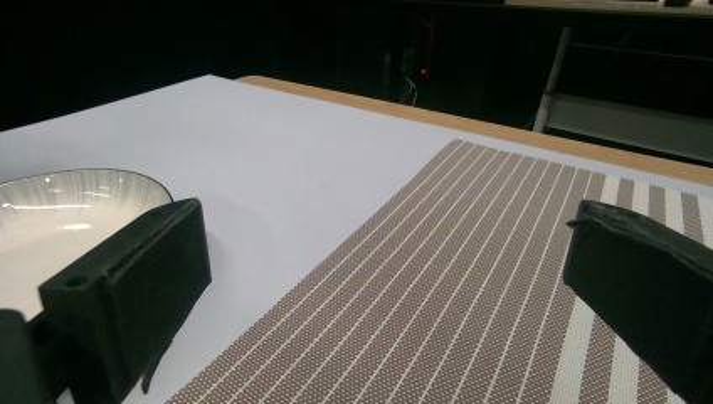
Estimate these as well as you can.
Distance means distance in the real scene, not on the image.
As the crow flies, point (690, 130) to point (439, 340) is 1572 millimetres.
Relative to the camera, point (543, 132) is deeper than point (690, 130) by 302 millimetres.
Between point (540, 197) and point (382, 386), the distance is 218 millimetres.
The estimated distance from point (507, 384) to point (401, 165) is 230 millimetres.
Of the two, point (439, 340) and point (401, 165), the farther is point (401, 165).
Measured from the camera, point (540, 197) is 312 millimetres away.
Point (382, 386) lies at roughly 178 millimetres from the camera.
From the viewpoint of this photo, point (507, 384) is 177 millimetres away.
